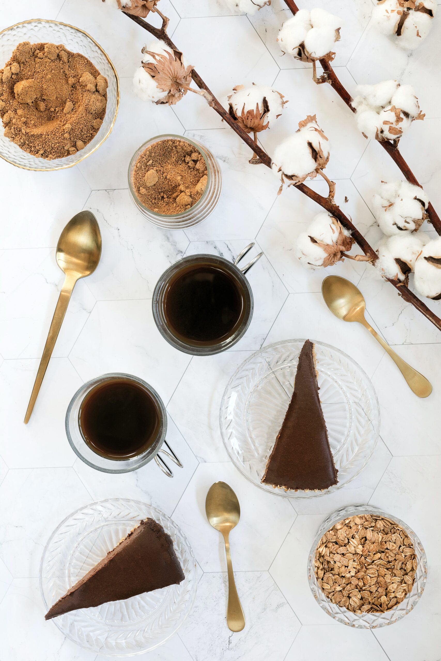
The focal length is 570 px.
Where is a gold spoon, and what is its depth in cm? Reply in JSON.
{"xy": [74, 268], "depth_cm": 51.1}
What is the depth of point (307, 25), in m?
0.45
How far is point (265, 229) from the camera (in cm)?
51.1
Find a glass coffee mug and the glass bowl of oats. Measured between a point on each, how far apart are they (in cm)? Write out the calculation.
Glass coffee mug: pixel (118, 424), depth ≈ 49.0 cm
Glass bowl of oats: pixel (365, 567), depth ≈ 49.8 cm
Offset across the image ≈ 25.1 cm
Depth offset = 49.8 - 49.0 = 0.8 cm
Straight-line distance = √(offset across the image² + depth offset²) = √(25.1² + 0.8²) = 25.1 cm
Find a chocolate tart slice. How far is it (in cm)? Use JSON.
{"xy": [302, 436], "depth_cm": 48.3}
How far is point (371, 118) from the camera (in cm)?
45.9
